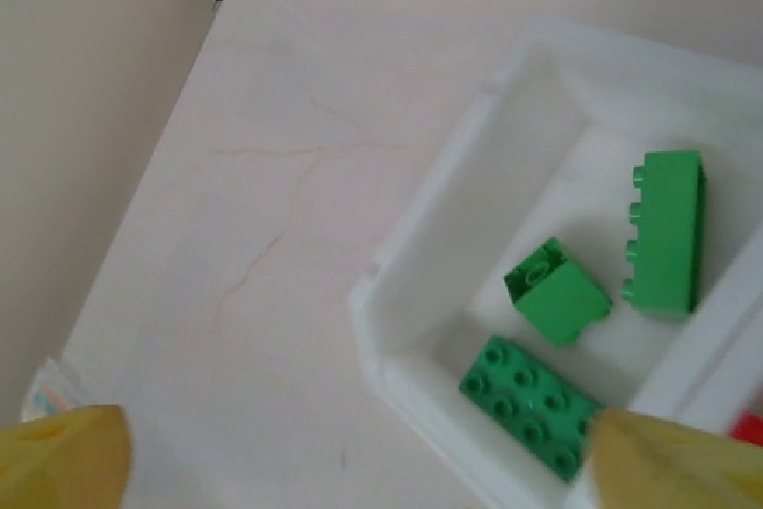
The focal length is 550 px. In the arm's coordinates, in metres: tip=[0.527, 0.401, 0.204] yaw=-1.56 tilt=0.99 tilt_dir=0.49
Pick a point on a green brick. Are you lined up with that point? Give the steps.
Green brick: at (547, 415)
Where the gripper would land if lowered straight down: (603, 443)
Offset right in the image: about -0.016 m
Offset up in the image: about 0.010 m
Image right, in the arm's axes = (cos(yaw), sin(yaw)) = (cos(-1.56), sin(-1.56)) = (0.011, -1.000)
Image up, in the arm's axes = (-sin(yaw), cos(yaw)) = (1.000, 0.011)
Move = offset right * image right + offset up * image up = -0.016 * (0.011, -1.000) + 0.010 * (1.000, 0.011) = (0.010, 0.016) m
Target = tip + move = (0.527, 0.401) + (0.010, 0.016) = (0.537, 0.417) m
Length of the move = sqrt(0.010^2 + 0.016^2) = 0.019 m
Lined up (within 0.02 m)? 0.019 < 0.02, so yes
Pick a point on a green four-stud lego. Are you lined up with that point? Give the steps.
Green four-stud lego: at (669, 212)
Where the gripper would land if lowered straight down: (603, 443)
Offset right in the image: about 0.044 m
Offset up in the image: about 0.084 m
Image right, in the arm's axes = (cos(yaw), sin(yaw)) = (cos(-1.56), sin(-1.56)) = (0.011, -1.000)
Image up, in the arm's axes = (-sin(yaw), cos(yaw)) = (1.000, 0.011)
Move = offset right * image right + offset up * image up = 0.044 * (0.011, -1.000) + 0.084 * (1.000, 0.011) = (0.084, -0.043) m
Target = tip + move = (0.527, 0.401) + (0.084, -0.043) = (0.611, 0.358) m
Length of the move = sqrt(0.084^2 + (-0.043)^2) = 0.094 m
Lined up (within 0.02 m)? 0.094 >= 0.02, so no
